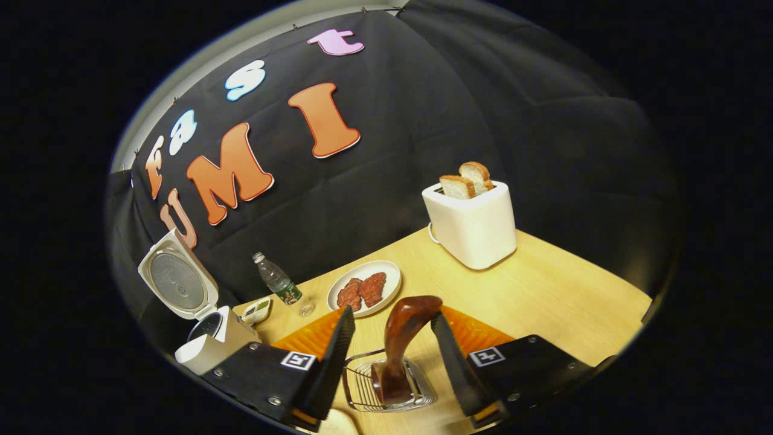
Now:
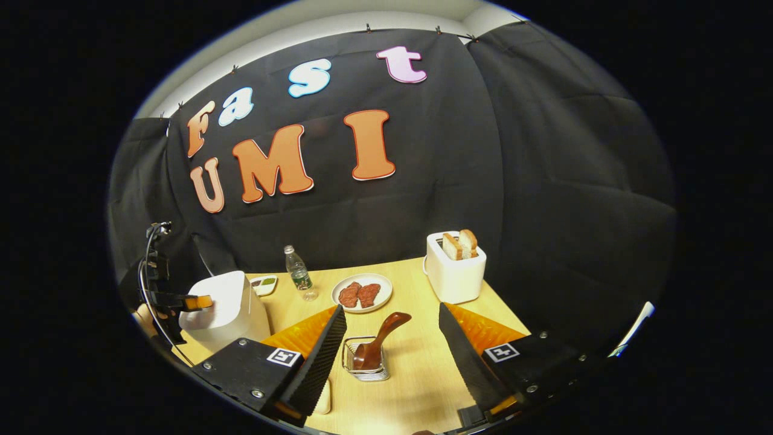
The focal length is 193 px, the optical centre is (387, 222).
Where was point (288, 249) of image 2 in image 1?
[258, 257]
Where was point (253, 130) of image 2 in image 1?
[201, 146]
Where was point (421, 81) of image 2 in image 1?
[360, 50]
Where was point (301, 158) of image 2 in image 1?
[253, 155]
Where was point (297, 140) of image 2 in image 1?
[244, 139]
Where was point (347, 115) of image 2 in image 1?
[291, 97]
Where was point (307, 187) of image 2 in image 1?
[268, 185]
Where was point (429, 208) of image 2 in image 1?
[413, 166]
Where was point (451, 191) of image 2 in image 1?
[430, 144]
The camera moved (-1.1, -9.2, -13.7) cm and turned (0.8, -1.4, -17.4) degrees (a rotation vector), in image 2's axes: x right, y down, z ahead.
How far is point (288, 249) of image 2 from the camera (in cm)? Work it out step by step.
In image 1: (258, 257)
Lens distortion: too large to triangulate
Depth by eye: about 53.0 cm
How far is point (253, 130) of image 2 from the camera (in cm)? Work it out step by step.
In image 1: (201, 146)
Lens distortion: too large to triangulate
Depth by eye: about 58.2 cm
